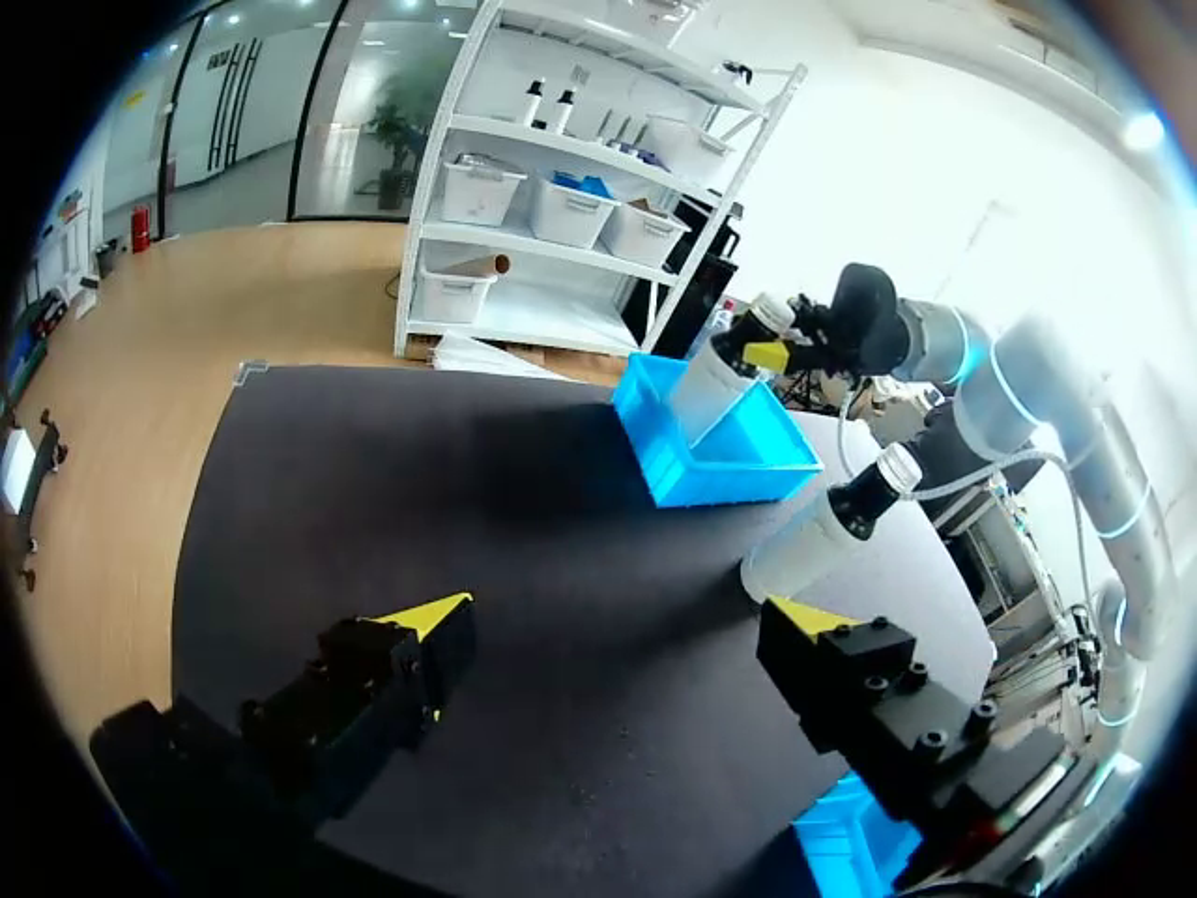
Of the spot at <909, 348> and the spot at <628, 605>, the spot at <909, 348> is higher.
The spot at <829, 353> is 0.204m above the work surface.
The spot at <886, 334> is 0.255m above the work surface.
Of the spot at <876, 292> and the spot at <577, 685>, the spot at <876, 292> is higher.
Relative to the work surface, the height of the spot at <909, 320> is 0.284m.
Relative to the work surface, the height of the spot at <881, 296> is 0.281m.
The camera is 0.277m above the work surface.
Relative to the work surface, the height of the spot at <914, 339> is 0.272m.
